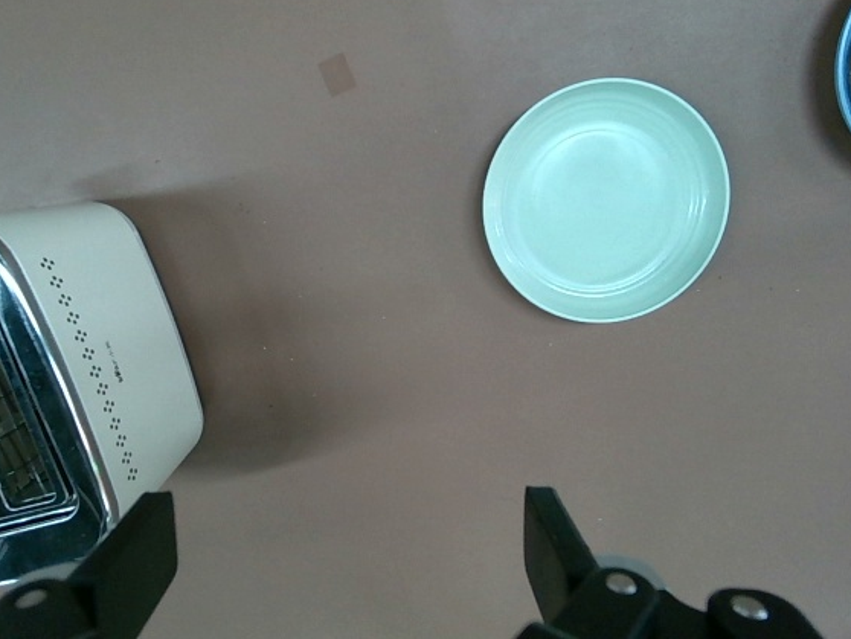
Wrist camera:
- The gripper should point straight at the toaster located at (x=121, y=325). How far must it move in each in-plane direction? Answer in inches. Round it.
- 8 in to the left, then 0 in up
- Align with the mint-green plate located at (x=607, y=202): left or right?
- Right
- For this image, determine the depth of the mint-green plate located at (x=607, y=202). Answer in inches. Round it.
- 20 in
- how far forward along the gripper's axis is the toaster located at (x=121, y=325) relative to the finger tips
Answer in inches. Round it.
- 11 in
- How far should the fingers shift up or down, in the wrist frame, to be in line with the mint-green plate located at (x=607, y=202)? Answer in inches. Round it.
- 4 in up
